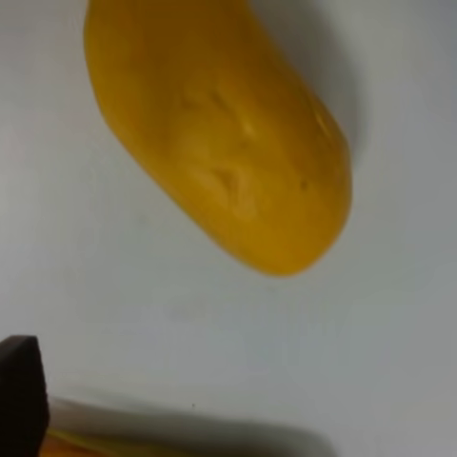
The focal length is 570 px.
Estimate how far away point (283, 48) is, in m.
0.196
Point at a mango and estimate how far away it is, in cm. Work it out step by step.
Position in the image: (199, 94)
Endpoints: (147, 172), (290, 65)
Apparent span = √((290 − 147)² + (172 − 65)²) = 179 px
Real span ≈ 5.3 cm
Depth = focal length × real span ÷ apparent span = 570 × 5.3 ÷ 179 = 16.9 cm
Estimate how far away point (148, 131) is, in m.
0.159
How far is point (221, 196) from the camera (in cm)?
16.4
